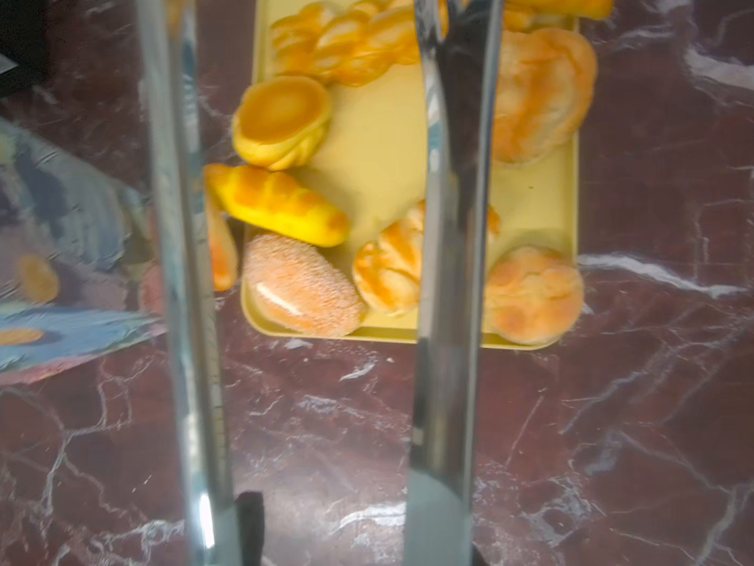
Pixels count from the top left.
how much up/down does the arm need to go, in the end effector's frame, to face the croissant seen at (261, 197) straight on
up 3.4 cm
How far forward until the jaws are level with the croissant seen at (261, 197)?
21.9 cm
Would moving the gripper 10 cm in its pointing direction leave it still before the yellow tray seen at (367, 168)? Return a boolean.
true
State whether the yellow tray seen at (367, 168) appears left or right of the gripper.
right
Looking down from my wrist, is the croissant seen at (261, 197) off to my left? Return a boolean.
true
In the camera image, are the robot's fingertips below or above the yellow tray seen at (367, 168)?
below
